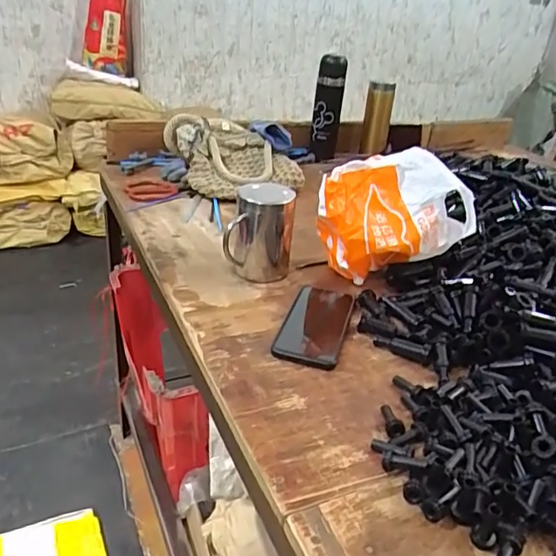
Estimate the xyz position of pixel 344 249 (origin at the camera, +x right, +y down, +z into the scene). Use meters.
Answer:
(0.090, -0.038, 0.715)

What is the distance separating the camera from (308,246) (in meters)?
0.844

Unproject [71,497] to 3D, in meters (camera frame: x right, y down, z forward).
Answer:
(-0.488, 0.519, 1.260)

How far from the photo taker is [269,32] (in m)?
2.493

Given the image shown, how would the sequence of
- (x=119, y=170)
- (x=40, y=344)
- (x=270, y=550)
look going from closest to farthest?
(x=270, y=550), (x=119, y=170), (x=40, y=344)

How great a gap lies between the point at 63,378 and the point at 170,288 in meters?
1.020

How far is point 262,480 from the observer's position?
45.0cm

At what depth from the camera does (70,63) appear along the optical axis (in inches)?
91.33

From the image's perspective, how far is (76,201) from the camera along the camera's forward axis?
211.0cm

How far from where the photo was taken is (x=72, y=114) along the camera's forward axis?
6.771 feet

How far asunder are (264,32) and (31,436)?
198.8 centimetres

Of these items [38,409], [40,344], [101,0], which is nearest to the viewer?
[38,409]

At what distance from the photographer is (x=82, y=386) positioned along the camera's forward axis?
152.7 centimetres

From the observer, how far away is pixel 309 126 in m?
1.200

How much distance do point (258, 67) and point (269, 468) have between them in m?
2.294

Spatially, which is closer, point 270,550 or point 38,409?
point 270,550

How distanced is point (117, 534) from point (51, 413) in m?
0.423

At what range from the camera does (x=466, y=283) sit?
2.198 ft

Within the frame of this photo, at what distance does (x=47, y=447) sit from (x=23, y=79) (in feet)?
5.338

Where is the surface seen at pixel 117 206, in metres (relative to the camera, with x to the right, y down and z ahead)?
(-0.276, -0.123, 0.920)

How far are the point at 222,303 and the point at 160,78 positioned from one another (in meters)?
2.036

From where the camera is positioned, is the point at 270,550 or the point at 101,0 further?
the point at 101,0

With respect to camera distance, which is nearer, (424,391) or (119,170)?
(424,391)
